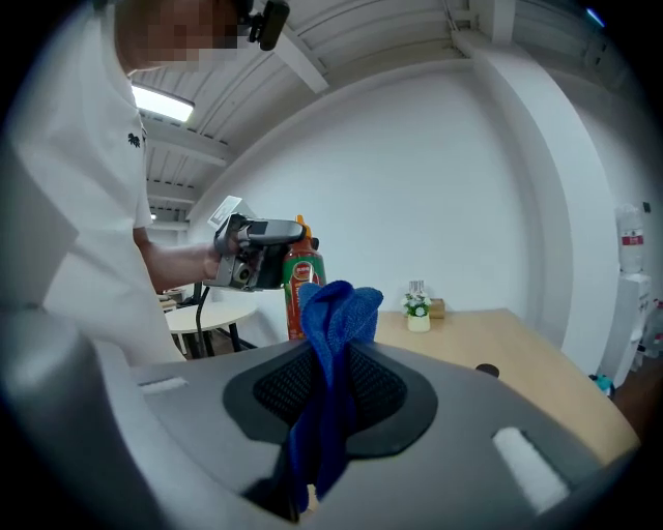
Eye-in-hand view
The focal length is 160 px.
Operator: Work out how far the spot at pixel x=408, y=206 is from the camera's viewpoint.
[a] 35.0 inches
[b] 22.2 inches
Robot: [a] 35.0 inches
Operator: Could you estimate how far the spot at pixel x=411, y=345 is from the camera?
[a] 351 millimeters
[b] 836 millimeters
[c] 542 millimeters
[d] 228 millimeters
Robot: [c] 542 millimeters
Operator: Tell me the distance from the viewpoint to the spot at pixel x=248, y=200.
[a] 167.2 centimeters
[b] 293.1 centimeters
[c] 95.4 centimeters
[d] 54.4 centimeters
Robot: [a] 167.2 centimeters
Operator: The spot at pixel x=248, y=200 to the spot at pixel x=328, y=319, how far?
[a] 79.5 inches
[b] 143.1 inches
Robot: [a] 79.5 inches
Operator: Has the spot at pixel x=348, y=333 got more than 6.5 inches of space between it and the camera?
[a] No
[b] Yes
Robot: [a] No
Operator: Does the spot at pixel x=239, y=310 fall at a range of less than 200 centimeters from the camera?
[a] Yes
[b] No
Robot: [a] Yes
